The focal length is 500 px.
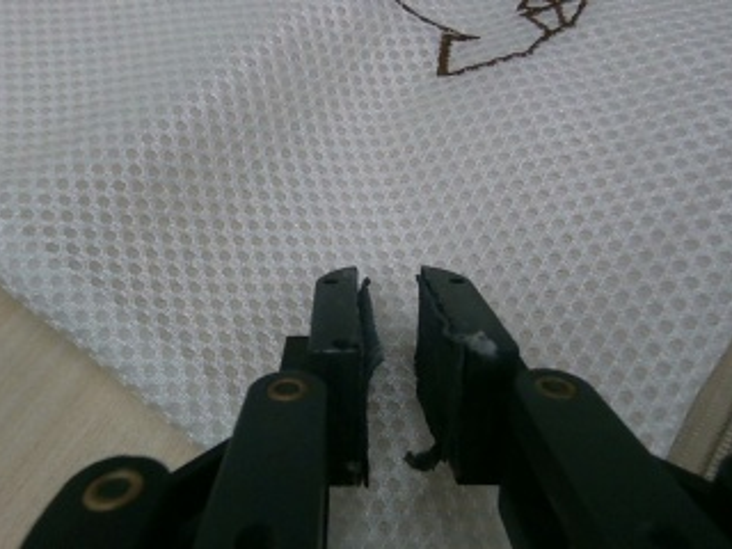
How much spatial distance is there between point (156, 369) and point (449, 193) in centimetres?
8.8

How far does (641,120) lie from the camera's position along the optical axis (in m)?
0.14

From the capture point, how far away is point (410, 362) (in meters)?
0.10

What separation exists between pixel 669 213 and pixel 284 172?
104 mm

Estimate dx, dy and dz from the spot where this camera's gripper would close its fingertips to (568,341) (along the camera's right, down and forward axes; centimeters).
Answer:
(4.2, 1.4, 0.9)

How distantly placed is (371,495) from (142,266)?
0.08 meters

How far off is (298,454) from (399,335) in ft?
0.17

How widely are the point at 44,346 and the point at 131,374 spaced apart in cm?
2.3

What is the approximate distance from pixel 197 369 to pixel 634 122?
0.14 meters

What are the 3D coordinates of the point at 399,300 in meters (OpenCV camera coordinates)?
(0.007, 0.006, 0.112)

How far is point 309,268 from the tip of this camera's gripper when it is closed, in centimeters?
2.1

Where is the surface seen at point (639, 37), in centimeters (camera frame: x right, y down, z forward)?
(8.3, -7.2, 15.3)

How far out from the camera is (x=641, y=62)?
0.496 ft

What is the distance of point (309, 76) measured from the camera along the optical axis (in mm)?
145

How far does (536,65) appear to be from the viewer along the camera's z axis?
0.499ft

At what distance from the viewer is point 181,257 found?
0.13 m

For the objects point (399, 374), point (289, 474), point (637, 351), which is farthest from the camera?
point (637, 351)

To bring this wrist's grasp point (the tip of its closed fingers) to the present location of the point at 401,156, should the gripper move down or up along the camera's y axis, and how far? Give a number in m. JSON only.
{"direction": "up", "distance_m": 0.036}

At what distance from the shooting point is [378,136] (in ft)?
0.48

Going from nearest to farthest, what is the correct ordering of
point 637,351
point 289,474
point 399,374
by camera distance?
point 289,474 < point 399,374 < point 637,351

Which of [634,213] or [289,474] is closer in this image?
[289,474]

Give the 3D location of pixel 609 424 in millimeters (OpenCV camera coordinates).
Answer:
(30, 19, 62)

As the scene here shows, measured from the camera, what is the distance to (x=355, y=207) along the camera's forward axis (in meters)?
0.14

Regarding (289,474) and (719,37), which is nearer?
(289,474)

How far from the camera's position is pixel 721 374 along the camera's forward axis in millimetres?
121

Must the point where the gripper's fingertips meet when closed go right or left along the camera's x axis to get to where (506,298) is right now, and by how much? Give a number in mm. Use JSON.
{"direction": "right", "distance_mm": 29}
